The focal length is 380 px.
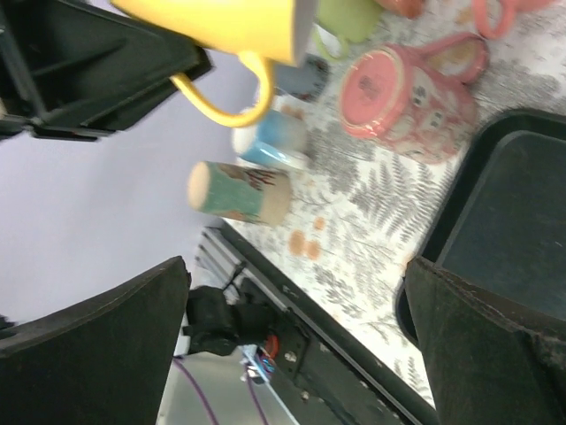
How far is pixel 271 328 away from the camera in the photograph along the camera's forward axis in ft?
1.90

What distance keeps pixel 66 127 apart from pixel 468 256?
0.34 meters

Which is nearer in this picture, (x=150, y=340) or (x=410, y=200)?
(x=150, y=340)

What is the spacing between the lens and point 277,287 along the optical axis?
1.998ft

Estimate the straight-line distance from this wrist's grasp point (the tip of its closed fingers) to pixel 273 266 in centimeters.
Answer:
47.9

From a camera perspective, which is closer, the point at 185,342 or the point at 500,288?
the point at 500,288

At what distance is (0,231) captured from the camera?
653mm

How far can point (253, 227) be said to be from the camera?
687 millimetres

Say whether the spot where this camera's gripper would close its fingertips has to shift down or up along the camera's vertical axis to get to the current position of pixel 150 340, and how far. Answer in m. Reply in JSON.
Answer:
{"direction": "down", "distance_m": 0.017}

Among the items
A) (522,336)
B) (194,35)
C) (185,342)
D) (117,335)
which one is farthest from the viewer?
(185,342)

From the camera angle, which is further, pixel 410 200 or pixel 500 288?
pixel 410 200

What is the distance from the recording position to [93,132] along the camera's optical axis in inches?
8.90

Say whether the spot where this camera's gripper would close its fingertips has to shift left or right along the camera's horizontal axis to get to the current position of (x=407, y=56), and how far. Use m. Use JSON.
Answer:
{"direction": "right", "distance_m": 0.100}

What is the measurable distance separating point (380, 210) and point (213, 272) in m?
0.43

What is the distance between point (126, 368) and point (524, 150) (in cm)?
36.1

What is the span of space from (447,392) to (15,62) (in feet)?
0.76

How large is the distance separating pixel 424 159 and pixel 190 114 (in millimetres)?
499

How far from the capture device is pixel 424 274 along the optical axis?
123 millimetres

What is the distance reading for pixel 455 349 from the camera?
9.9 centimetres

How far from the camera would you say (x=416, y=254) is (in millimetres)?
381

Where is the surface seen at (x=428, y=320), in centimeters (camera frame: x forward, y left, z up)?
(12.0, -4.7, -3.4)

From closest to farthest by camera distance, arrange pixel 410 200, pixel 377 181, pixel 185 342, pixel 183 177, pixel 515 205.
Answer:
1. pixel 515 205
2. pixel 410 200
3. pixel 377 181
4. pixel 185 342
5. pixel 183 177

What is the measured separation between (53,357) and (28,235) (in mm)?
728

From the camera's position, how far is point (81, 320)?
0.09 meters

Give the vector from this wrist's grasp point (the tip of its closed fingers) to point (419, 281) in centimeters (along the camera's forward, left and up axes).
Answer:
(-2.1, -4.1, -0.3)

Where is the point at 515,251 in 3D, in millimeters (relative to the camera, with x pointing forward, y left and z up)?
(329, -206, -35)

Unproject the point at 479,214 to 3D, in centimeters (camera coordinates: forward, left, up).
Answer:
(35.9, -19.0, -0.2)
